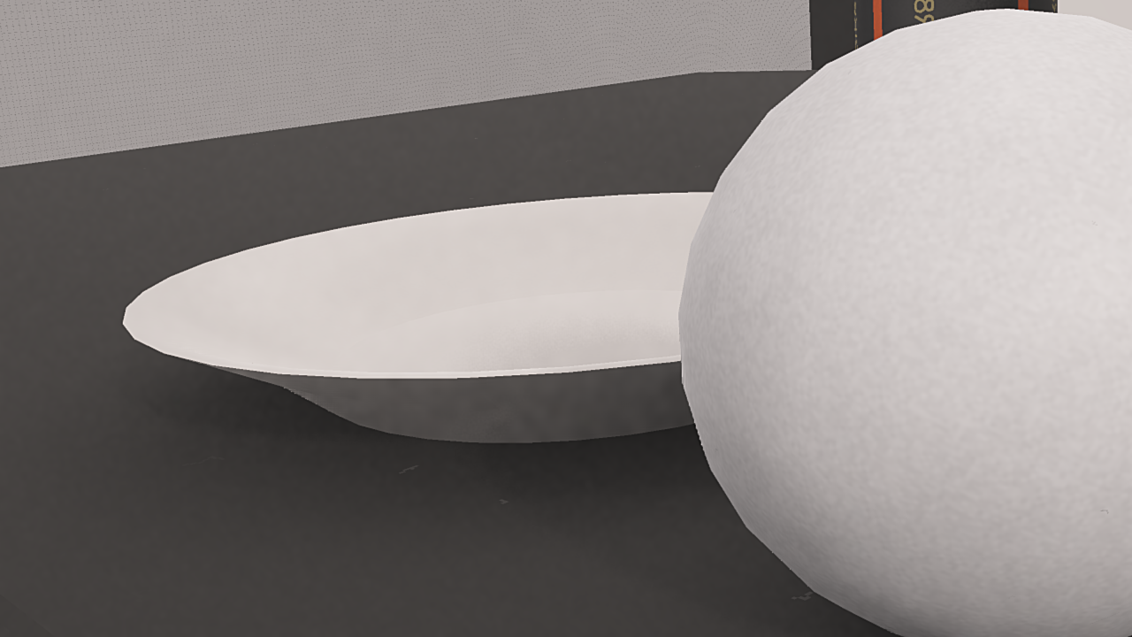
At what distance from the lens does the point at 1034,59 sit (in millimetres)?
123

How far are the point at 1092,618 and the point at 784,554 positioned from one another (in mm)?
29

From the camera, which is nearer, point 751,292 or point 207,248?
point 751,292

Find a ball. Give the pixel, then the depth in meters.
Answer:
[932,328], 0.115 meters

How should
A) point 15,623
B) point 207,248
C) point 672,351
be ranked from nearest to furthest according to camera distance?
1. point 15,623
2. point 672,351
3. point 207,248

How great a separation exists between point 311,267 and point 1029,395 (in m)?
0.224

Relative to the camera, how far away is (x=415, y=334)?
0.961 ft

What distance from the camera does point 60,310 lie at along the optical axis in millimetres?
372

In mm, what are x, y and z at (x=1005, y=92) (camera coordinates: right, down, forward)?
(39, -20, 120)

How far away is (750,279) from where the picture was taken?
0.128m

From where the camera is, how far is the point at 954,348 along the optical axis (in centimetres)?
11.4

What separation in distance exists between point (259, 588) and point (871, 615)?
8.2 cm

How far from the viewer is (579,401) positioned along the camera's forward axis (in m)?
0.210

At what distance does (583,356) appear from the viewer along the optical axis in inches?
10.38

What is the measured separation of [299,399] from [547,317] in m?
0.061

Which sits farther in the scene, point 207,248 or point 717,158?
point 717,158

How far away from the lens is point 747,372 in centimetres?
12.8

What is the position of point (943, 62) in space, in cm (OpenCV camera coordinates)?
(3.5, -2.4, 12.6)
